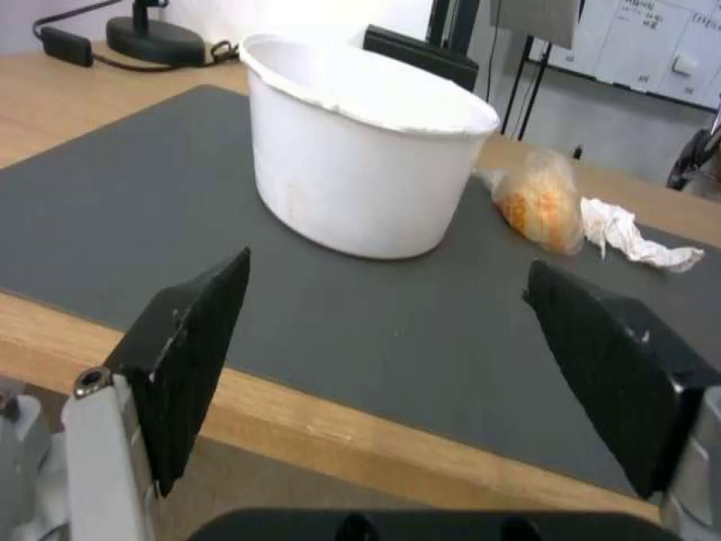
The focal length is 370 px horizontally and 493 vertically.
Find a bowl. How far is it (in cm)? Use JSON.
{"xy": [360, 150], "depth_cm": 23.6}
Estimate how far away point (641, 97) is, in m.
2.654
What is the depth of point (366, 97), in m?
0.402
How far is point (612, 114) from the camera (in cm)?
272.2
